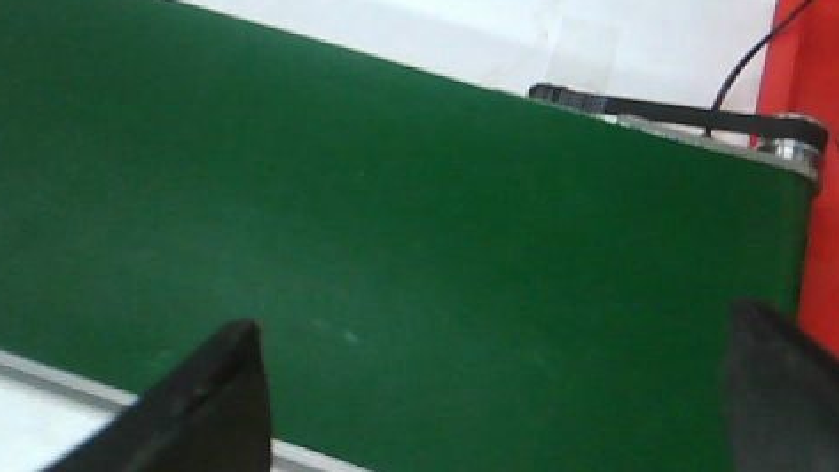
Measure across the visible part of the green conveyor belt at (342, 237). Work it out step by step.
True size ≈ 14.1 cm
Endpoints: (287, 438), (391, 64)
Size in pixels = √((391 - 287)² + (438 - 64)²) = 388 px
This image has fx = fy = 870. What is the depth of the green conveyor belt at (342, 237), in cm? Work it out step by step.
Depth = focal length × true size / size in pixels = 870 × 14.1 / 388 = 31.6 cm
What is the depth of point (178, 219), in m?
0.308
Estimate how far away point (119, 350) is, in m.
0.285
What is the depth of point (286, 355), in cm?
28.6
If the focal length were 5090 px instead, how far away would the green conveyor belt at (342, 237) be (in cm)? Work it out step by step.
Depth = focal length × true size / size in pixels = 5090 × 14.1 / 388 = 185.0 cm
